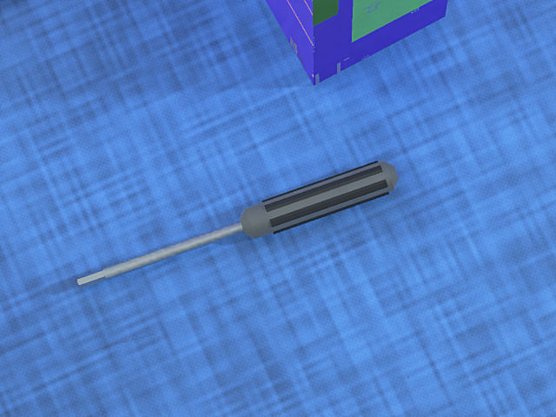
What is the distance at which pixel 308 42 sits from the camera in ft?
2.90

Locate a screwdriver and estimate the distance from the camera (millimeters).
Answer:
(276, 214), 904 millimeters

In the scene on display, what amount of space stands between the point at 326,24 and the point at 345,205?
7.9 cm

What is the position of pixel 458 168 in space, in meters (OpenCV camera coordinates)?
(0.066, -0.015, 0.919)

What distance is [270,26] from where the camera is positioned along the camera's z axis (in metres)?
0.93

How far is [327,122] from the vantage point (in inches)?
36.37

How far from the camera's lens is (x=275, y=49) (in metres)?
0.93

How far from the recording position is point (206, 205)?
91.7cm

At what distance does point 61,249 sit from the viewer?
0.91 m

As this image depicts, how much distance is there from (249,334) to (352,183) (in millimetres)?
66

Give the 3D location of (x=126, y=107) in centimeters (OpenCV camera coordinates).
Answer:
(-5.6, -3.8, 92.6)

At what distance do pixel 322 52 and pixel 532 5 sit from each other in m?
0.09

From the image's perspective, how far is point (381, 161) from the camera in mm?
911

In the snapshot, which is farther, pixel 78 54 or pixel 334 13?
pixel 78 54

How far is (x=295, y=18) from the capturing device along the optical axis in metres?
0.88

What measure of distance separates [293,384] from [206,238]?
62 millimetres

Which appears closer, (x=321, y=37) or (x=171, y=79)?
(x=321, y=37)
